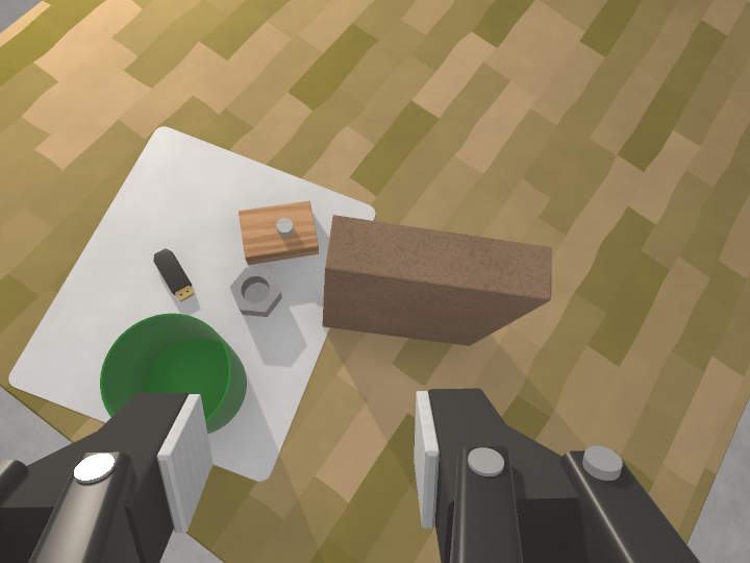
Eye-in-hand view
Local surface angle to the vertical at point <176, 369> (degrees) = 90 deg
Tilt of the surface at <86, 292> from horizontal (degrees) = 0 deg
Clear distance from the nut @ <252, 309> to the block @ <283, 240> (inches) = 0.3 inches
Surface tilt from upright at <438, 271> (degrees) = 90 deg
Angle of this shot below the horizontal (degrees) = 72 deg
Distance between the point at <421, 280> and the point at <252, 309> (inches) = 7.6 inches
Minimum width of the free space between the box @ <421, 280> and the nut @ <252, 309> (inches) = 1.6 inches
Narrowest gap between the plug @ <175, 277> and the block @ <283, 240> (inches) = 2.1 inches
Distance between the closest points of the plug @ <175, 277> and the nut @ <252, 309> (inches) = 1.3 inches
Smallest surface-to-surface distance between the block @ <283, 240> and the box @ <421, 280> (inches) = 1.5 inches
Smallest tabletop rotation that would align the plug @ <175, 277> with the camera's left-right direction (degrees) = 56 deg
